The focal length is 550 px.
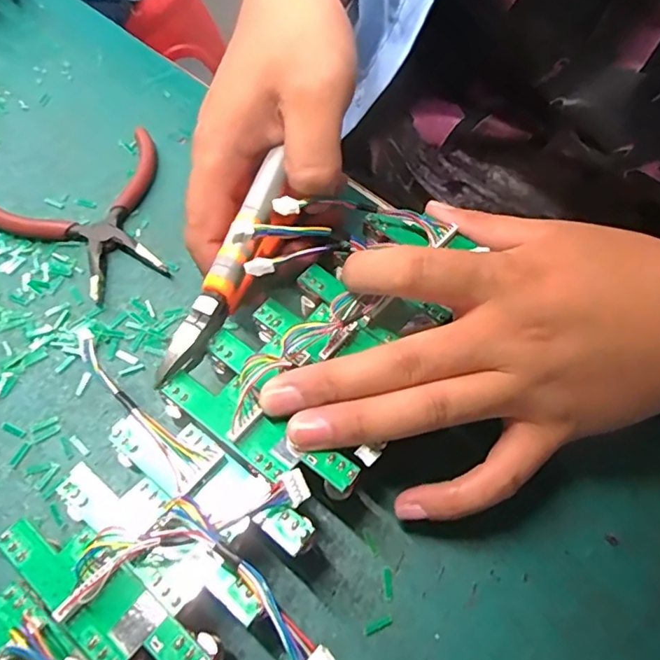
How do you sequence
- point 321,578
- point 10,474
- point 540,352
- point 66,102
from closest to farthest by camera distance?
1. point 540,352
2. point 321,578
3. point 10,474
4. point 66,102

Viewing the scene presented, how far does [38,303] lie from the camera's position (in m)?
0.30

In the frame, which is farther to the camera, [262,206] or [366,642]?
[262,206]

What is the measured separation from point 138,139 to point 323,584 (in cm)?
27.8

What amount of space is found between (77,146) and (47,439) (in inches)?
7.76

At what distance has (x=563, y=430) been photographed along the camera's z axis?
215mm

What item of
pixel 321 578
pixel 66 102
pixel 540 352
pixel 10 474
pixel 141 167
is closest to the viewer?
pixel 540 352

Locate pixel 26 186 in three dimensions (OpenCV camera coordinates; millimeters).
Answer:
(-181, -86, 338)

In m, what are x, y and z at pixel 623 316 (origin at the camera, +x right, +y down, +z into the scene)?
(0.111, -0.005, 0.204)

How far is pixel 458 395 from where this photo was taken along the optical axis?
0.669 ft

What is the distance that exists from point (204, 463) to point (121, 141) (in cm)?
24.6

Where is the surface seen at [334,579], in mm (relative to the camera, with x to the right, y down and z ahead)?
(2, 101, 228)

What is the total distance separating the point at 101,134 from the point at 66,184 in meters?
0.05

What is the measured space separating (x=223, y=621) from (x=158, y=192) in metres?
0.24

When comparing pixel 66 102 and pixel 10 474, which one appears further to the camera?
pixel 66 102

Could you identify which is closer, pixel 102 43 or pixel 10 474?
pixel 10 474

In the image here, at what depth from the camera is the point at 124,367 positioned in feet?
0.90

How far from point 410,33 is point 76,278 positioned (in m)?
0.21

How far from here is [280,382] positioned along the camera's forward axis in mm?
212

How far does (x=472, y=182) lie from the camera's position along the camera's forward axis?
0.954 ft

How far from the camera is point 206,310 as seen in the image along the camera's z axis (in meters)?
0.23

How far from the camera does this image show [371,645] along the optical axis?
0.21 meters

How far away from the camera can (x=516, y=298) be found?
0.686 ft
